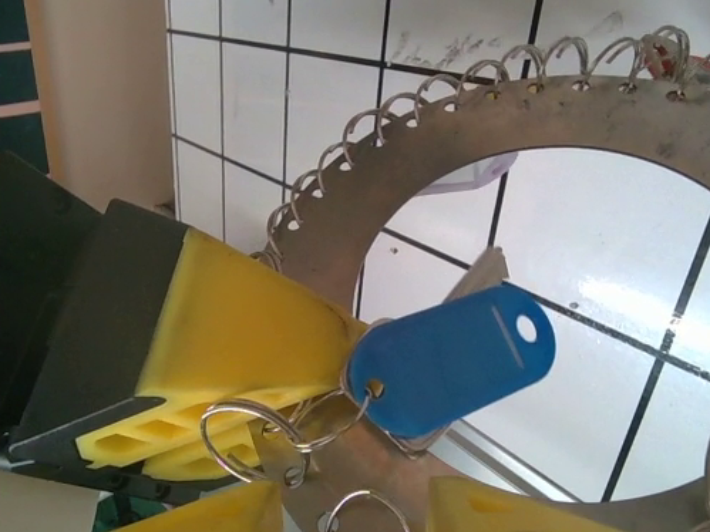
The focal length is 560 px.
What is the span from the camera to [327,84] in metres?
0.39

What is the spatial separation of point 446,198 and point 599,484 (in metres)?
0.17

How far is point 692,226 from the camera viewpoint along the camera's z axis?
233 mm

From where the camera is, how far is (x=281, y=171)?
454 mm

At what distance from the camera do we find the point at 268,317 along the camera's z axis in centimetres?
10.7

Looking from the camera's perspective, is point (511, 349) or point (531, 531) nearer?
point (531, 531)

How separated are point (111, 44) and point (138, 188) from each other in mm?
154

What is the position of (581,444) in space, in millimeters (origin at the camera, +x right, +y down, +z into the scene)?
(119, 94, 291)

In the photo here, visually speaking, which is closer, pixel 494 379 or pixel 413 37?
pixel 494 379

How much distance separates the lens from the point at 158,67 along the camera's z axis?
0.60 m

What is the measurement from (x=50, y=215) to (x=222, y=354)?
0.229 ft

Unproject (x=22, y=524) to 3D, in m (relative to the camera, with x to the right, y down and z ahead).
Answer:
(-0.083, 0.064, 0.133)

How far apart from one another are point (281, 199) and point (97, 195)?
27.6 cm

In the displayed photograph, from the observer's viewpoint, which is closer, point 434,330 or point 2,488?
point 434,330

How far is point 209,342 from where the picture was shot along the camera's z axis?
102 mm

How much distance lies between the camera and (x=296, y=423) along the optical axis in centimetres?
11.2

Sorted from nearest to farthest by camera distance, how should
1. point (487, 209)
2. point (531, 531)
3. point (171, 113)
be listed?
1. point (531, 531)
2. point (487, 209)
3. point (171, 113)

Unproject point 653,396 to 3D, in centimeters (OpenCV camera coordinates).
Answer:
(13.8, 6.0, 25.8)

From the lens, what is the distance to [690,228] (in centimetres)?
23.4

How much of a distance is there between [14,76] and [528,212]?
0.50m

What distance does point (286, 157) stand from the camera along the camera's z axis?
44.4 cm

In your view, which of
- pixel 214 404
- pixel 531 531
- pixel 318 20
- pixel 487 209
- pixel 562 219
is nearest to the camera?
pixel 531 531

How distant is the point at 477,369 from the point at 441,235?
0.767 ft
